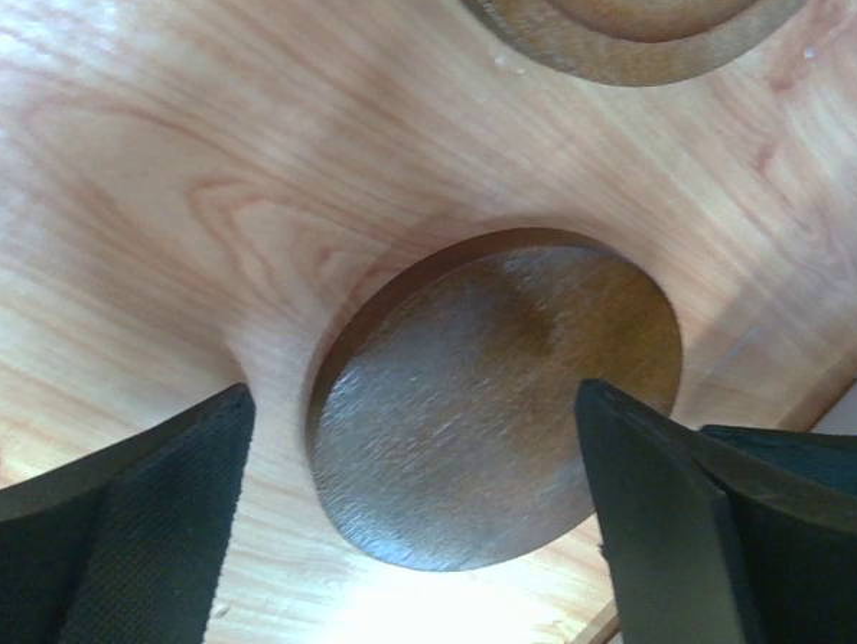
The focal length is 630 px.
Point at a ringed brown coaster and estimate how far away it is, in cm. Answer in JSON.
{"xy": [523, 312], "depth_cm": 15.3}
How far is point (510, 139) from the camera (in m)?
0.142
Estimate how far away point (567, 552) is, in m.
0.226
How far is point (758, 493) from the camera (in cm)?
7.7
